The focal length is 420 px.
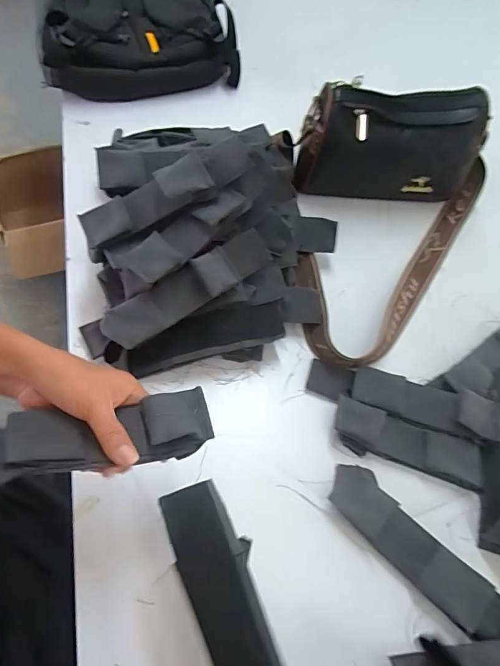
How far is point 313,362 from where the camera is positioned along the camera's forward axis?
50.7cm

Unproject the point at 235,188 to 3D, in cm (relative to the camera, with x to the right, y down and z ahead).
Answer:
(-1.8, -15.6, 44.8)

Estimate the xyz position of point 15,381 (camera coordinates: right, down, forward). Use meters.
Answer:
(-0.177, 0.036, 0.295)

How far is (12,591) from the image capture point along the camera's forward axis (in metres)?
0.40

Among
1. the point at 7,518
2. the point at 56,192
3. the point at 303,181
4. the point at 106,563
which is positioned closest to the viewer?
the point at 106,563

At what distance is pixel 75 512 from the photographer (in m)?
0.39

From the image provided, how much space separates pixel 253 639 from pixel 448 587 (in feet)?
0.65

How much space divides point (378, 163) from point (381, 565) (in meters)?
0.50

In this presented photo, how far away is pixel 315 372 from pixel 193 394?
0.21m

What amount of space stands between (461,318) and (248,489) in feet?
1.18

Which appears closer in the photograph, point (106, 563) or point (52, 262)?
point (106, 563)

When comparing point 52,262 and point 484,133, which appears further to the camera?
point 52,262

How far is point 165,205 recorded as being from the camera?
44.3cm

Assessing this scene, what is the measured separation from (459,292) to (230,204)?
1.153 ft

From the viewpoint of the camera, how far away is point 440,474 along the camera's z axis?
1.475 feet

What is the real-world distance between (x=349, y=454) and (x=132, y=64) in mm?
739

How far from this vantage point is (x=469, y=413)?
45.6cm

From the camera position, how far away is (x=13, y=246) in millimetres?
1390

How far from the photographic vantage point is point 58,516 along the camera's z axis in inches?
17.14

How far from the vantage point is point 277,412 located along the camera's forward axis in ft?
1.56

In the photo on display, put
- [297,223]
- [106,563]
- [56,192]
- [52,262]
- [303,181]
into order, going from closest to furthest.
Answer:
[106,563], [297,223], [303,181], [52,262], [56,192]

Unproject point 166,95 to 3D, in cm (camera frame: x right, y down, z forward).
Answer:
(-16.2, -45.4, 78.1)
